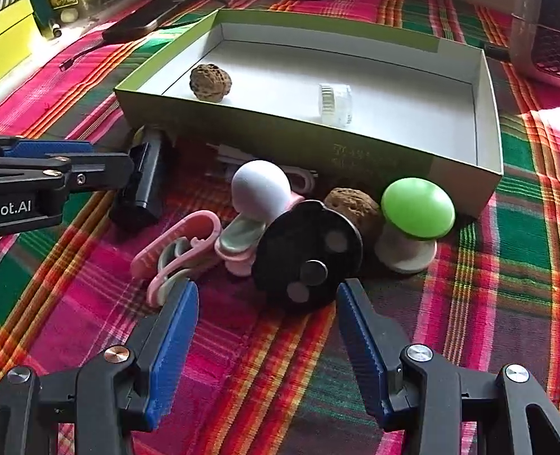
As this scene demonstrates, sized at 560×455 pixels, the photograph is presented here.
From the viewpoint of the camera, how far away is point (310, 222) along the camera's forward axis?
5.53 inches

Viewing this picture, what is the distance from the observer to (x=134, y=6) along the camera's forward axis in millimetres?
444

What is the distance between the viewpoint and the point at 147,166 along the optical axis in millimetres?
179

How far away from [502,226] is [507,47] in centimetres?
25.5

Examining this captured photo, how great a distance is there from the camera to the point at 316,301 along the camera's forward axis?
14.2 cm

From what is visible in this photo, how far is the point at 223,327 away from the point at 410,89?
0.213 metres

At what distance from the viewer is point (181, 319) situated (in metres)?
0.099

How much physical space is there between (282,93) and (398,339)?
0.664 feet

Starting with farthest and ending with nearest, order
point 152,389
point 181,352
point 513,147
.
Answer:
point 513,147, point 181,352, point 152,389

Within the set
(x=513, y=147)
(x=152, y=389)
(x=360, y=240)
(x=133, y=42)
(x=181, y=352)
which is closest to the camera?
(x=152, y=389)

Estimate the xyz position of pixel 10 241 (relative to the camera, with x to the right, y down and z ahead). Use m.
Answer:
(-0.177, 0.013, 0.177)

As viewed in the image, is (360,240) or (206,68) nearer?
(360,240)

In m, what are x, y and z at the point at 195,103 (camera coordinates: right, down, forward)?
(-0.048, -0.070, 0.183)

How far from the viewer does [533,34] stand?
21.5 cm

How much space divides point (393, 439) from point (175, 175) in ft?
0.590

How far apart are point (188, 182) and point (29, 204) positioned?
0.357ft

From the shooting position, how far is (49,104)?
0.891ft

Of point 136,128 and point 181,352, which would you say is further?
point 136,128

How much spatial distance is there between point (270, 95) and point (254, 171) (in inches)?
4.76

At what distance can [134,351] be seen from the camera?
3.10 inches

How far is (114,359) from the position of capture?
0.074 meters

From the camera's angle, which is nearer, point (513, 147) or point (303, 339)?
point (303, 339)

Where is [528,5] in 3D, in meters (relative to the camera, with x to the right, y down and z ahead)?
(0.231, -0.193, 0.201)
